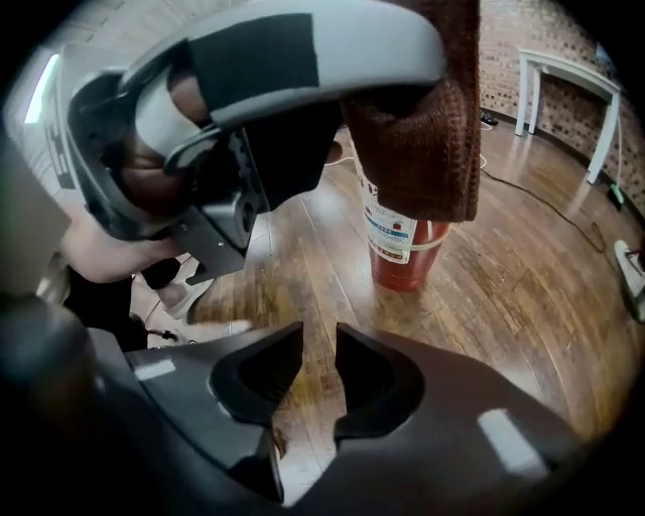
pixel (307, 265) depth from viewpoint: 39.5 centimetres.
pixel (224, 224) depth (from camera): 8.6 centimetres.
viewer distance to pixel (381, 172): 8.3 centimetres.
